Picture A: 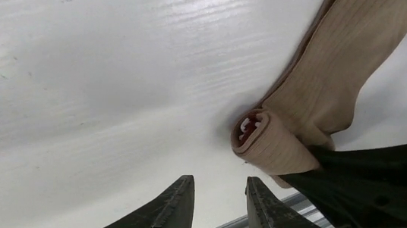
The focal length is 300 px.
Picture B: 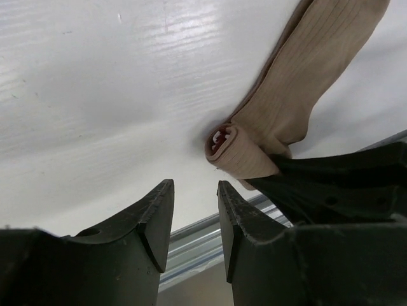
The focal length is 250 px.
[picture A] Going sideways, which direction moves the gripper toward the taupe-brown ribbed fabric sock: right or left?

Right.

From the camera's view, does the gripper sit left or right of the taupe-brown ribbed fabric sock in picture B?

Left.

